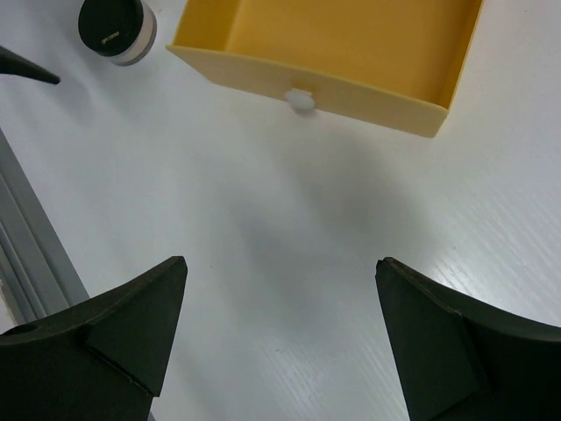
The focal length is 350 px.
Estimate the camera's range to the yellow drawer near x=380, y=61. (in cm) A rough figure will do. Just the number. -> 25
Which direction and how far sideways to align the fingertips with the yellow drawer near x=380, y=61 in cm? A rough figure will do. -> right 7
